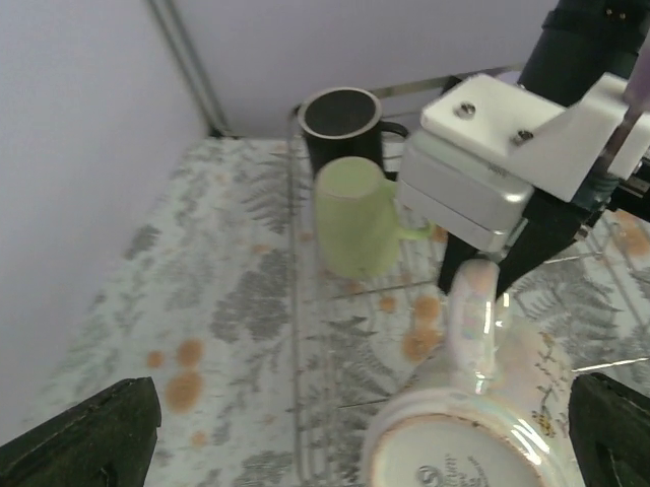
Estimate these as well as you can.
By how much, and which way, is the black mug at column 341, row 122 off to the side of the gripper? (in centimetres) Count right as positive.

-1.7

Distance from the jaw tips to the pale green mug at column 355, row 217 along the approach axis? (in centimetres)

30.6

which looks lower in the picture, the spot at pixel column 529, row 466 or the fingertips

the spot at pixel column 529, row 466

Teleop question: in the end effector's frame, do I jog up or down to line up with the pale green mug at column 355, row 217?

down

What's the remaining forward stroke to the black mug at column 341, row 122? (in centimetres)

37.2

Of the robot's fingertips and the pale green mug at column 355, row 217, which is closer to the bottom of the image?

the robot's fingertips

